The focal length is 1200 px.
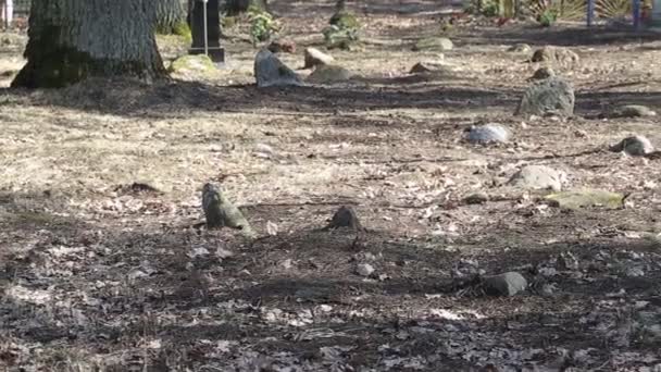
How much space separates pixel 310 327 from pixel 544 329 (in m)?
1.01

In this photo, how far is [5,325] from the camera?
5211mm

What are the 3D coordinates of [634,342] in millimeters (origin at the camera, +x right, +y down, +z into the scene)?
(1258, 646, 4965)

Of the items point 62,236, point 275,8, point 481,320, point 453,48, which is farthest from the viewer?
point 275,8

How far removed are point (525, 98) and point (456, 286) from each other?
6.35 m

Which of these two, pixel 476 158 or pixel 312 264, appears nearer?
pixel 312 264

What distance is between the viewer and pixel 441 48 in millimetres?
20953

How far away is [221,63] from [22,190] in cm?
953

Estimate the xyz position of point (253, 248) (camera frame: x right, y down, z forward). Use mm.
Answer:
(-416, 339, 6508)

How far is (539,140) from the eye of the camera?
10.4 metres

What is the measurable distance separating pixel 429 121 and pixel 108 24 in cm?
337

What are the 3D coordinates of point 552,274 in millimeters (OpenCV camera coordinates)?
(1110, 442, 5984)

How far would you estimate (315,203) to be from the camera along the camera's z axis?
25.8 feet

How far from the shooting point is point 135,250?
6586mm

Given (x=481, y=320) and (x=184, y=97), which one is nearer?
(x=481, y=320)

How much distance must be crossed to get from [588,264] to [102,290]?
2.44m

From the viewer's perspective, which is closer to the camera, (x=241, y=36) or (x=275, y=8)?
(x=241, y=36)

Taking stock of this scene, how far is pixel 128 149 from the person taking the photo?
381 inches

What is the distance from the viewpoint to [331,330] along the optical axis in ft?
16.9

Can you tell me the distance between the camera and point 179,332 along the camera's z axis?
5113 millimetres

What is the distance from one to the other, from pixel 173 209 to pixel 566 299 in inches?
121

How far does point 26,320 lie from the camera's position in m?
5.31

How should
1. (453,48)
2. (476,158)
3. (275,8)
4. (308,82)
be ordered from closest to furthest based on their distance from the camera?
(476,158) < (308,82) < (453,48) < (275,8)
